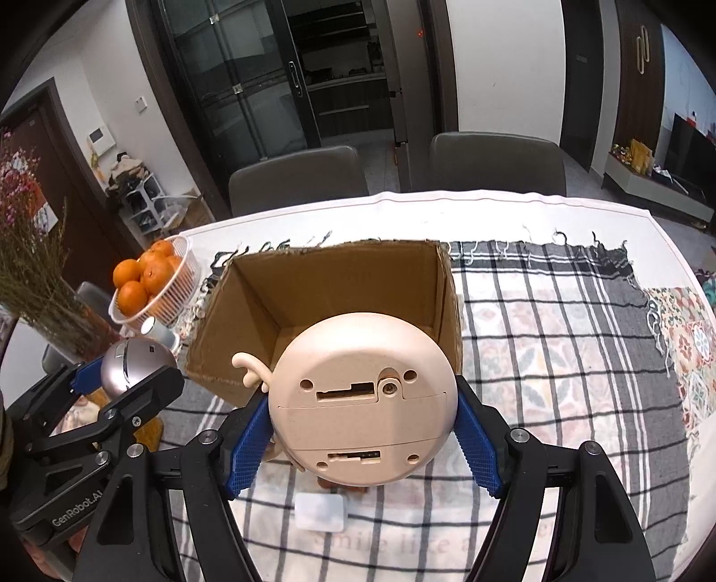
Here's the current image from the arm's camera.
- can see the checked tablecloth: True.
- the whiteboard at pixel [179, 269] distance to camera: Not in this picture.
